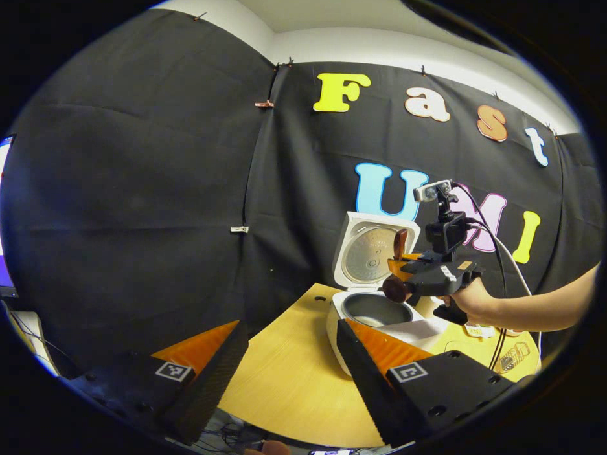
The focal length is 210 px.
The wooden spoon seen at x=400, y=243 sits 13.3 inches from the camera.
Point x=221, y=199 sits 32.6 inches from the camera.
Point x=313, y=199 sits 37.0 inches from the camera.
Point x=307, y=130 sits 36.5 inches from the camera.
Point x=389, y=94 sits 30.1 inches from the camera.
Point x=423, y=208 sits 31.1 inches from the camera.
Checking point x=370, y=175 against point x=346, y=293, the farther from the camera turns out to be point x=370, y=175.
